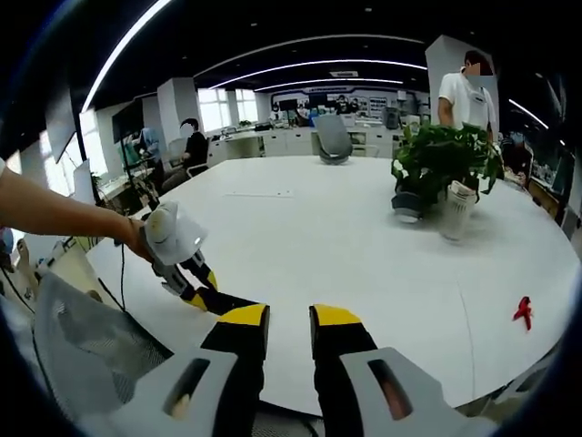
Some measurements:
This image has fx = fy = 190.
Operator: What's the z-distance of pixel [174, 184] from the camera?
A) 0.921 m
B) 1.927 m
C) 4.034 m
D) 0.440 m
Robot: B
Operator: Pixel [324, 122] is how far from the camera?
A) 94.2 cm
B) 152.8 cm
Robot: B
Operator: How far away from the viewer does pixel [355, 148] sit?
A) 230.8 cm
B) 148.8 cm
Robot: A
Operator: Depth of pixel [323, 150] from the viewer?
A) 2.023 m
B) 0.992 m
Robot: B
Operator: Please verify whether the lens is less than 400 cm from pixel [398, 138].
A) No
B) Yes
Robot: B
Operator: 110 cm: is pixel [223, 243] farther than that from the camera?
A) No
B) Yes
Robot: A
